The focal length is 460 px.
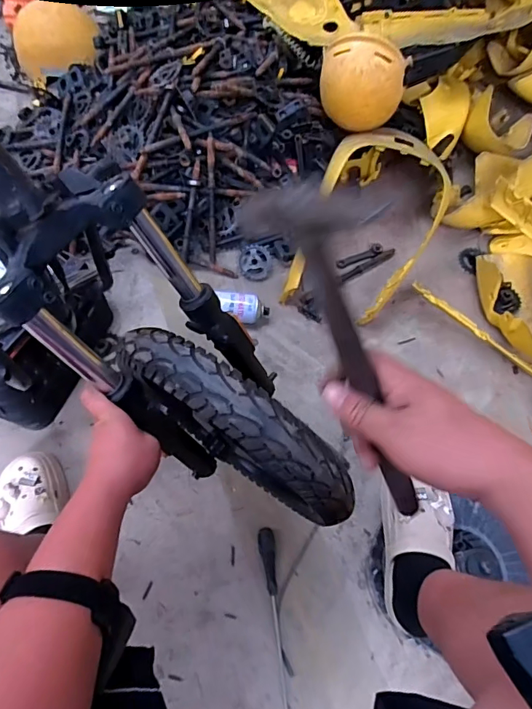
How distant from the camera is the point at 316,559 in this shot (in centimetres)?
89.3

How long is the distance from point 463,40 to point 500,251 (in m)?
0.55

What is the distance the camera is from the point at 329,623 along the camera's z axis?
0.85 meters

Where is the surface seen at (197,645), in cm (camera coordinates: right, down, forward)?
(-12.3, 52.4, 82.1)

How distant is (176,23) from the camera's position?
4.355 feet

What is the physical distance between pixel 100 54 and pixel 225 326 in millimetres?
1109

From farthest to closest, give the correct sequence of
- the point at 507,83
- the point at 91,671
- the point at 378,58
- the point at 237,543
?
the point at 507,83, the point at 378,58, the point at 237,543, the point at 91,671

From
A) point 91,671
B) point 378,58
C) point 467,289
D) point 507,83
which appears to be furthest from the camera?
point 507,83

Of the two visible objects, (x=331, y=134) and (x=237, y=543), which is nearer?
(x=237, y=543)

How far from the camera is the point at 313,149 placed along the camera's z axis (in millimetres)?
1322

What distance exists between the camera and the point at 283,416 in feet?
1.60

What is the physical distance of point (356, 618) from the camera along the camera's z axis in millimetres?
856

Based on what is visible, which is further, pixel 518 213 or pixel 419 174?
pixel 419 174

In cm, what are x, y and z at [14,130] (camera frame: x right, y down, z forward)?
(-70.2, -62.5, 130.3)

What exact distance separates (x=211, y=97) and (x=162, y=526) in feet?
3.29

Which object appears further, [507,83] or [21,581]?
[507,83]

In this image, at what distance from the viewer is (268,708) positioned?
2.582 feet

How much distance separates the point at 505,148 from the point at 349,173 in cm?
42.2

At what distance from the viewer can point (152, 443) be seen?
0.48 meters

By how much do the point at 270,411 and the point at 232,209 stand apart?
0.83 m

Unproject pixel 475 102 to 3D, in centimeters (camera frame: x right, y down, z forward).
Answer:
(59.9, -72.0, 134.3)

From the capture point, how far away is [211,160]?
43.92 inches

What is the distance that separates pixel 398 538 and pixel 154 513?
0.47 m
